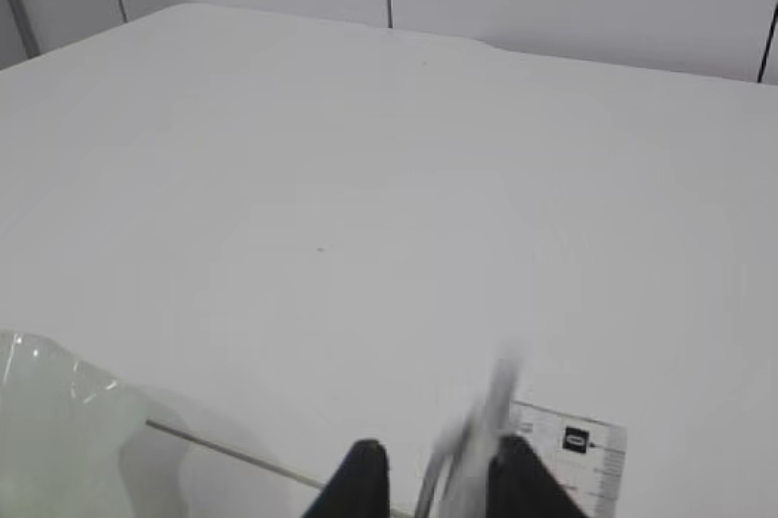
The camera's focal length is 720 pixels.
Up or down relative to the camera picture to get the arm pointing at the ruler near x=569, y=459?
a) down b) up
a)

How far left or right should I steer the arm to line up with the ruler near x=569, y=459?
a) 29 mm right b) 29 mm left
a)

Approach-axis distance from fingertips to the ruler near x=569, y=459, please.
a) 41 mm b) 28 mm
b)

